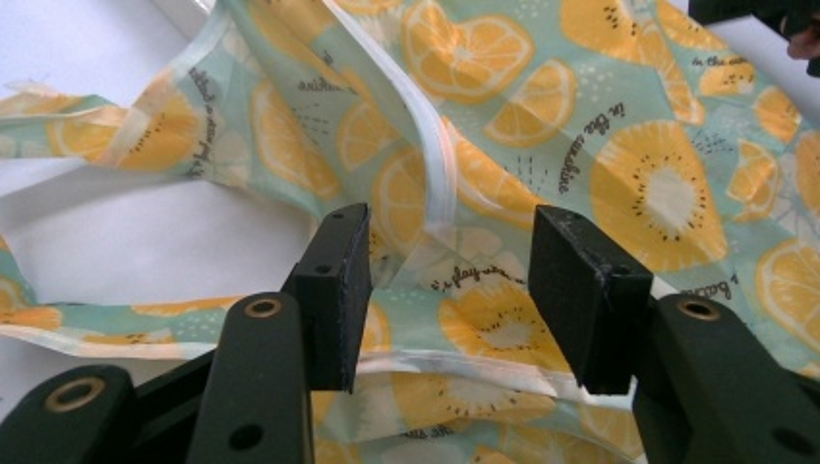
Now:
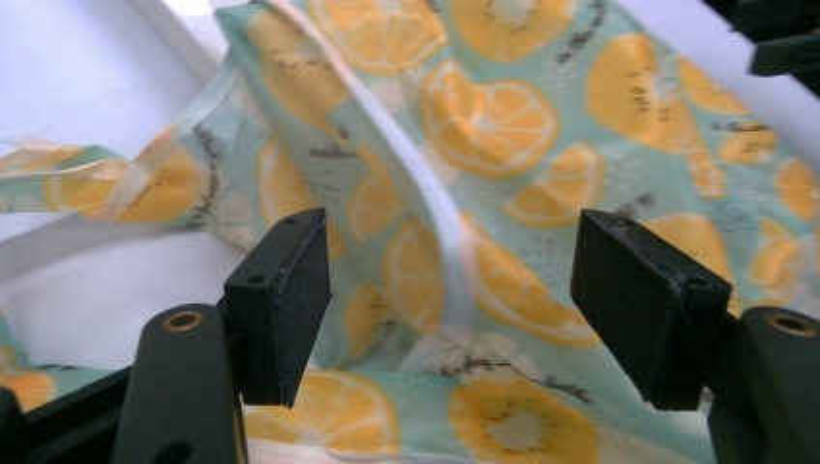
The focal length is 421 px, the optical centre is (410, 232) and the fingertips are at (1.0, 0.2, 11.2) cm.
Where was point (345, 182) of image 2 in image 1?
[332, 114]
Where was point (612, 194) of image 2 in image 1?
[585, 106]
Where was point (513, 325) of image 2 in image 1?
[495, 217]
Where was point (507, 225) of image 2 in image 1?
[489, 148]
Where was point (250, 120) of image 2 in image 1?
[242, 64]
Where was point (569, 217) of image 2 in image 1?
[546, 133]
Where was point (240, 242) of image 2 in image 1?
[239, 185]
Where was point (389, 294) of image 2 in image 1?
[380, 221]
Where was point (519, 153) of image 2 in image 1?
[496, 74]
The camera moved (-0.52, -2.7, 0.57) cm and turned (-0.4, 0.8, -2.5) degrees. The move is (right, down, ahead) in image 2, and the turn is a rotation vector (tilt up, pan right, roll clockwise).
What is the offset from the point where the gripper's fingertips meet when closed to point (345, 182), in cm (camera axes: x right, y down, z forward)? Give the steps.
Match in image 1: (332, 114)
Lens distortion: small
Corrected for the turn = (332, 114) rotated by (0.4, -0.8, 2.5) degrees = (331, 107)
Parallax in y = 107 - 182 = -75 px
Pixels from centre = 107 - 232 = -125 px
Depth = (focal length * move down - pixels from centre * move ahead) / parallax = (421 * (-2.7) - (-125) * 0.57) / (-75) = (-1136.7 - (-71.25)) / (-75) = -1065.45 / (-75) = 14.2 cm
Right of the camera = (x - centre x) * depth / focal length = (345 - 410) * 14.2 / 421 = -2.2 cm
Down from the camera = (y - centre y) * depth / focal length = (182 - 232) * 14.2 / 421 = -1.7 cm
Offset = (right, down, depth) - fingertips = (-2.2, -1.7, 14.2) - (1.0, 0.2, 11.2) = (-3.2, -1.9, 3.0) cm
Would the fingertips close on that exact spot? no
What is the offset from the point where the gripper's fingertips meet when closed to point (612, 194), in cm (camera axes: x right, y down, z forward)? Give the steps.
Match in image 1: (585, 106)
Lens distortion: small
Corrected for the turn = (585, 106) rotated by (0.4, -0.8, 2.5) degrees = (584, 111)
Parallax in y = 111 - 194 = -83 px
Pixels from centre = 111 - 232 = -121 px
Depth = (focal length * move down - pixels from centre * move ahead) / parallax = (421 * (-2.7) - (-121) * 0.57) / (-83) = (-1136.7 - (-68.97)) / (-83) = -1067.73 / (-83) = 12.9 cm
Right of the camera = (x - centre x) * depth / focal length = (612 - 410) * 12.9 / 421 = 6.2 cm
Down from the camera = (y - centre y) * depth / focal length = (194 - 232) * 12.9 / 421 = -1.2 cm
Offset = (right, down, depth) - fingertips = (6.2, -1.2, 12.9) - (1.0, 0.2, 11.2) = (5.2, -1.4, 1.7) cm
Would the fingertips close on that exact spot? no
